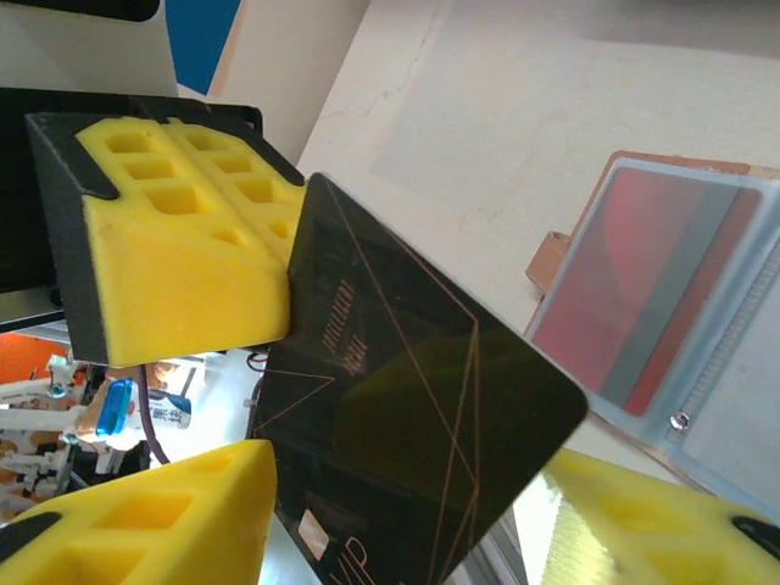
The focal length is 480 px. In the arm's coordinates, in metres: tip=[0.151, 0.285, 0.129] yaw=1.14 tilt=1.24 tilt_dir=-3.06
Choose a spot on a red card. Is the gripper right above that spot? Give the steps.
Red card: at (666, 287)
Where the gripper would land: (394, 463)
Error right in the picture: about 0.017 m
Error up in the picture: about 0.067 m
Picture right, in the arm's axes = (cos(yaw), sin(yaw)) = (cos(1.14), sin(1.14)) = (0.418, 0.909)
Picture up, in the arm's axes = (-sin(yaw), cos(yaw)) = (-0.909, 0.418)
Move = error right * picture right + error up * picture up = 0.017 * (0.418, 0.909) + 0.067 * (-0.909, 0.418) = (-0.054, 0.043) m
New position = tip + move = (0.151, 0.285) + (-0.054, 0.043) = (0.097, 0.328) m
Distance to move = sqrt((-0.054)^2 + 0.043^2) = 0.069 m
Lined up (within 0.02 m)? 0.069 >= 0.02, so no
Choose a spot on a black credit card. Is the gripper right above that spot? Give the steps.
Black credit card: at (414, 404)
Where the gripper would land: (394, 463)
Error right in the picture: about 0.024 m
Error up in the picture: about 0.005 m
Picture right, in the arm's axes = (cos(yaw), sin(yaw)) = (cos(1.14), sin(1.14)) = (0.418, 0.909)
Picture up, in the arm's axes = (-sin(yaw), cos(yaw)) = (-0.909, 0.418)
Move = error right * picture right + error up * picture up = 0.024 * (0.418, 0.909) + 0.005 * (-0.909, 0.418) = (0.005, 0.024) m
New position = tip + move = (0.151, 0.285) + (0.005, 0.024) = (0.156, 0.309) m
Distance to move = sqrt(0.005^2 + 0.024^2) = 0.025 m
Lined up (within 0.02 m)? 0.025 >= 0.02, so no
